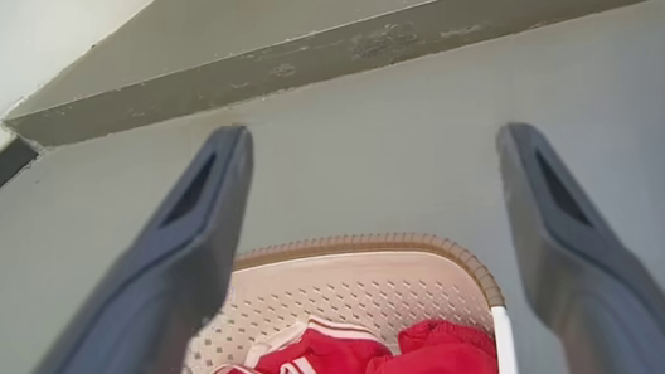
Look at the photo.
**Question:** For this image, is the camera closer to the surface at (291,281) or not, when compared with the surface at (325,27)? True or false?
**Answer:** True

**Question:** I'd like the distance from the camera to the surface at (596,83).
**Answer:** 570 millimetres, roughly.

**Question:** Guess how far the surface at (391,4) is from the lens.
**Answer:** It's about 662 millimetres away.

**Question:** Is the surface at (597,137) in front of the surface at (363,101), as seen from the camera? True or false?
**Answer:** True

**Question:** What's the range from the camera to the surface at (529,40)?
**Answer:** Depth: 634 millimetres.

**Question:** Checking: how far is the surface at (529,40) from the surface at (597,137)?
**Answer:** About 148 millimetres apart.

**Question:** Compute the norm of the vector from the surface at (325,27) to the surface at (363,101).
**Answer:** Around 96 millimetres, point to point.

